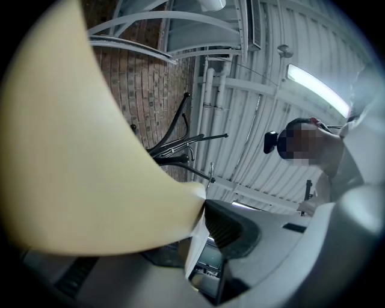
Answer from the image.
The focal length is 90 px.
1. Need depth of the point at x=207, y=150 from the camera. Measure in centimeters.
about 157.1 centimeters
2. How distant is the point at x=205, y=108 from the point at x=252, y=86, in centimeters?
about 72.4 centimeters
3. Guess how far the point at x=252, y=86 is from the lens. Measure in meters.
about 0.931 meters
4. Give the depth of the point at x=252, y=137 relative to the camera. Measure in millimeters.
about 1397 millimeters
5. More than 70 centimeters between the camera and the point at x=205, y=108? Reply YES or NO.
YES
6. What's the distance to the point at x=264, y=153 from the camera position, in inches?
about 55.9 inches
